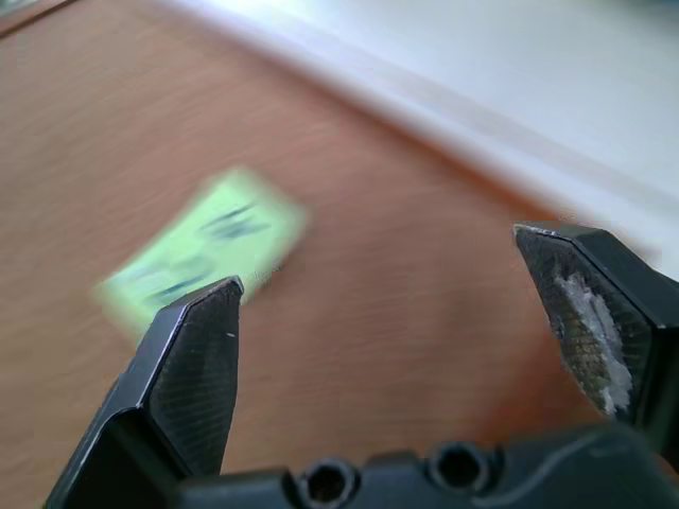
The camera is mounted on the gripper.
Could you estimate how far the point at x=181, y=159 is from the camera? I need it in cm. Just the number.
21.2
Could you estimate how far the point at x=208, y=241 is from the camera? I need it in cm. Just the number.
18.7
Could you estimate how far the point at x=632, y=340 is from the camera? I need it in cm. Just the number.
6.3
Could you estimate how far the point at x=620, y=402 is from the camera? I need it in cm. Just the number.
6.7
Could you estimate how far the point at x=52, y=241 is from the camera? I need it in cm. Just the number.
18.5
Could you estimate how far the point at x=36, y=156 is from the camera? I need it in cm. Just the number.
20.9
Camera distance of the point at x=195, y=89? I need it in cm. Just the number.
23.9
Tell me the distance between the point at x=208, y=241 and the point at x=52, y=241. I need it in cm. Just the number.
7.0
